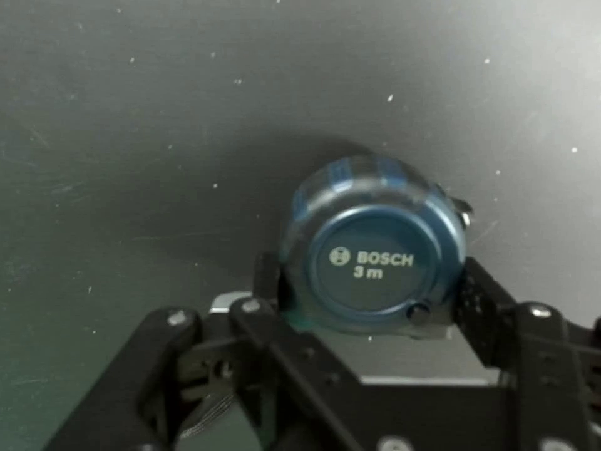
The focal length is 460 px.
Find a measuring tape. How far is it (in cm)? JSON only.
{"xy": [374, 238], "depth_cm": 14.2}
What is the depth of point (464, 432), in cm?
8.3
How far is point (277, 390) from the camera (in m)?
0.098
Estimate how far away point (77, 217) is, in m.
0.185
